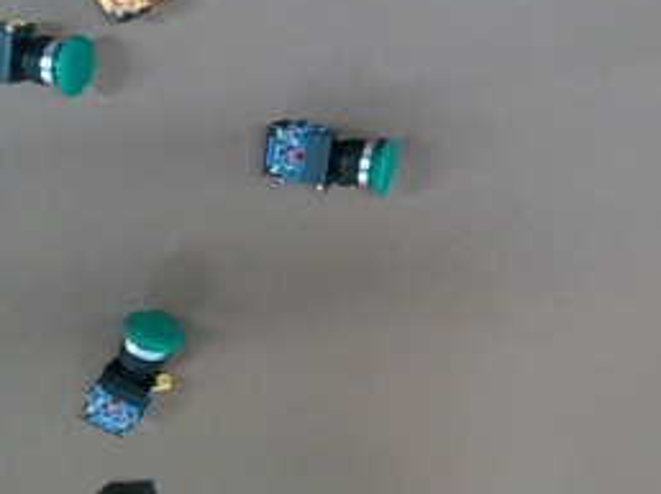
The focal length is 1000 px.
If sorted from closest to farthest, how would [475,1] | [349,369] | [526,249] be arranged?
[475,1] → [526,249] → [349,369]

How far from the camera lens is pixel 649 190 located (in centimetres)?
62.6

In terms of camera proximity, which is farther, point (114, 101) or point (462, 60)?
point (114, 101)

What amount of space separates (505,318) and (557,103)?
150mm

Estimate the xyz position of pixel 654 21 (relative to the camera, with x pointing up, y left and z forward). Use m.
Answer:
(0.142, -0.203, 0.594)

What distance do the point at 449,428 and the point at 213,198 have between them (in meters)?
0.223

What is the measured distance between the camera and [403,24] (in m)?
0.618

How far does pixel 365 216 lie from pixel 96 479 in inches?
10.44

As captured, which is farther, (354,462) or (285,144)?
(354,462)

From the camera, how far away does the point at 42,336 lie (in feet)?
2.344

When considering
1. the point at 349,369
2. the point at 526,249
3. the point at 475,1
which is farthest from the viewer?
the point at 349,369

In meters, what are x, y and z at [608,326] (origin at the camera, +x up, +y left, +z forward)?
(-0.054, -0.187, 0.658)

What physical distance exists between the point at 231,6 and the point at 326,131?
0.099m

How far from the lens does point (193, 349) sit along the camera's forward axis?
0.702 meters

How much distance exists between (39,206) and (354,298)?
212 mm

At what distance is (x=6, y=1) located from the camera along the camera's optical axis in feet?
2.133

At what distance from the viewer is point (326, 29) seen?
62.6cm

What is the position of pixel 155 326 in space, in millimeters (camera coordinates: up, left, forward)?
(-49, 109, 678)

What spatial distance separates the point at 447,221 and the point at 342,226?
69 millimetres

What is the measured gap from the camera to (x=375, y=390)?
694 mm

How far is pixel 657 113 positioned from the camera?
0.611m

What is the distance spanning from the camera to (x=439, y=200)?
0.649 meters

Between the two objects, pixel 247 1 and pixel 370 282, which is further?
pixel 370 282
